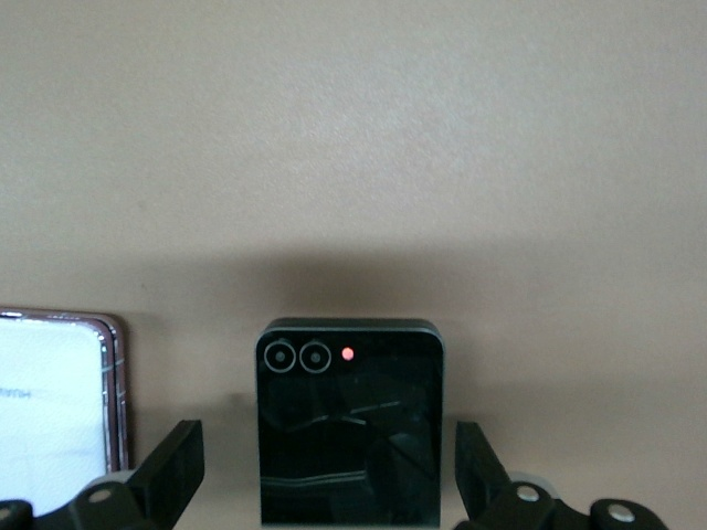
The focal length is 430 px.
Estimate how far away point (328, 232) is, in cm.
16.6
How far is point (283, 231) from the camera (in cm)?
16.7
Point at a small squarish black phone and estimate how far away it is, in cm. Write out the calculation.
Pixel: (350, 425)
Opposite edges: (257, 421), (440, 424)
Size in the image = √((440 − 257)² + (424 − 421)²) = 183 px
Physical size ≈ 6.8 cm
Distance = focal length × physical size ÷ size in the image = 430 × 6.8 ÷ 183 = 16.0 cm
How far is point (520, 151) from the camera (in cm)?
16.0
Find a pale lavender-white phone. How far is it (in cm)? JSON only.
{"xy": [55, 398], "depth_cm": 16.2}
